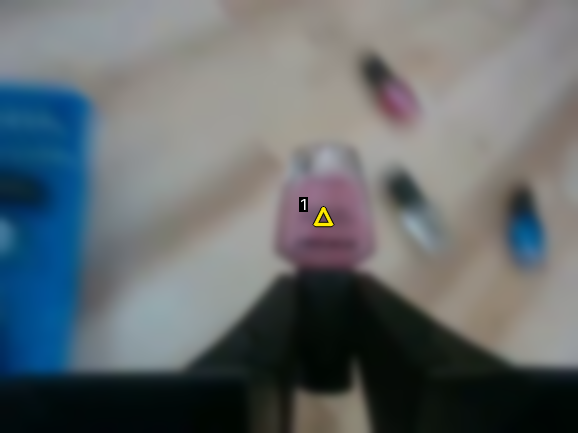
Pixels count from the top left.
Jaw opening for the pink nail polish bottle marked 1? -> 2.3 cm.
